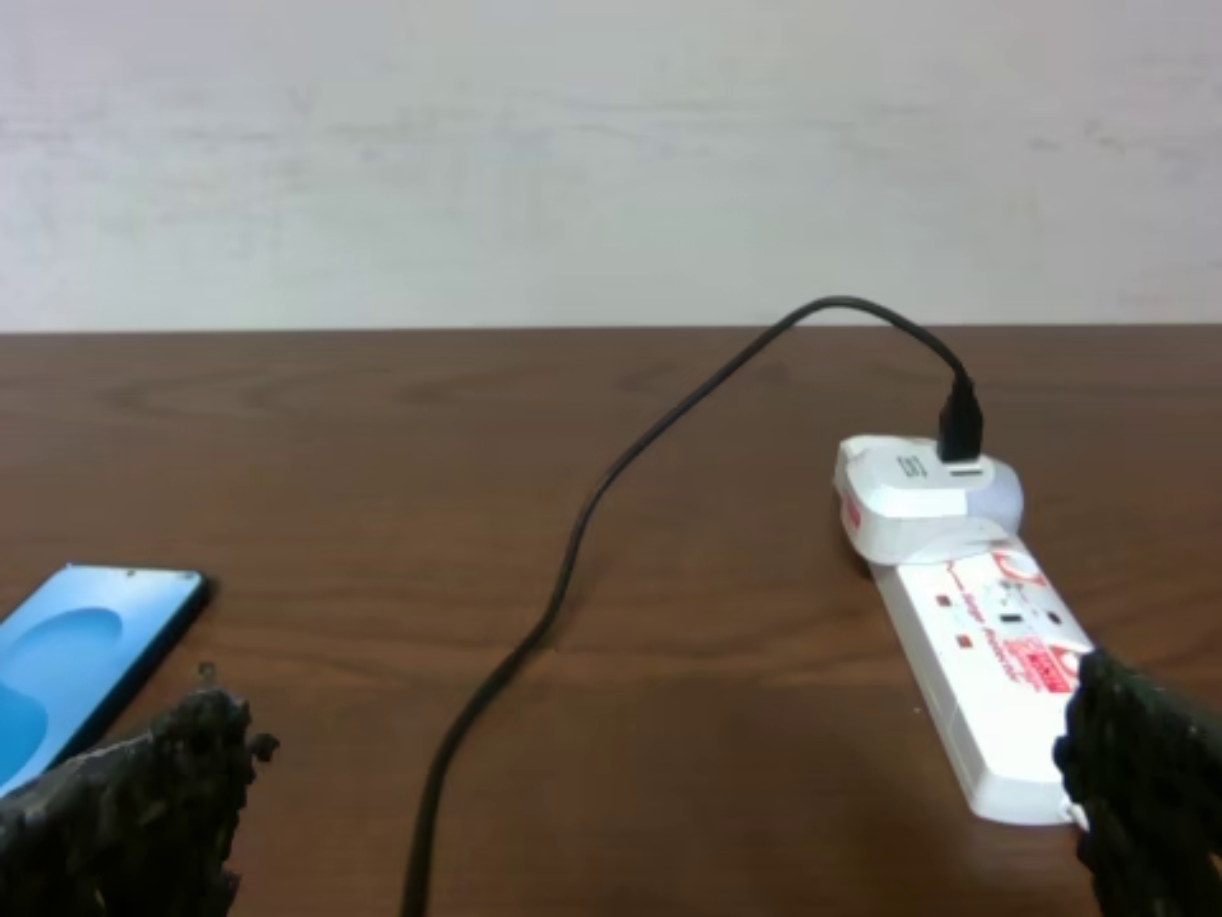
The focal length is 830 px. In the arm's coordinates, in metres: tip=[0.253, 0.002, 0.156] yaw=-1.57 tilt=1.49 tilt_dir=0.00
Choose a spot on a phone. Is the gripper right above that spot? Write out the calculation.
Phone: at (29, 699)
Spot straight below the gripper: below the picture
Error right in the picture ~ -0.223 m
Error up in the picture ~ 0.152 m
Picture right, in the arm's axes = (cos(yaw), sin(yaw)) = (cos(-1.57), sin(-1.57)) = (0.001, -1.000)
Picture up, in the arm's axes = (-sin(yaw), cos(yaw)) = (1.000, 0.001)
Move = error right * picture right + error up * picture up = -0.223 * (0.001, -1.000) + 0.152 * (1.000, 0.001) = (0.152, 0.223) m
New position = tip + move = (0.253, 0.002) + (0.152, 0.223) = (0.405, 0.225) m
Length of the move = sqrt(0.152**2 + 0.223**2) = 0.270 m
Lined up (within 0.02 m)? 0.270 >= 0.02, so no
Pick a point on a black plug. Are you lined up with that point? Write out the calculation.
Black plug: at (961, 411)
Spot straight below the gripper: below the picture
Error right in the picture ~ 0.131 m
Error up in the picture ~ 0.233 m
Picture right, in the arm's axes = (cos(yaw), sin(yaw)) = (cos(-1.57), sin(-1.57)) = (0.001, -1.000)
Picture up, in the arm's axes = (-sin(yaw), cos(yaw)) = (1.000, 0.001)
Move = error right * picture right + error up * picture up = 0.131 * (0.001, -1.000) + 0.233 * (1.000, 0.001) = (0.233, -0.131) m
New position = tip + move = (0.253, 0.002) + (0.233, -0.131) = (0.486, -0.129) m
Length of the move = sqrt(0.233**2 + (-0.131)**2) = 0.267 m
Lined up (within 0.02 m)? 0.267 >= 0.02, so no
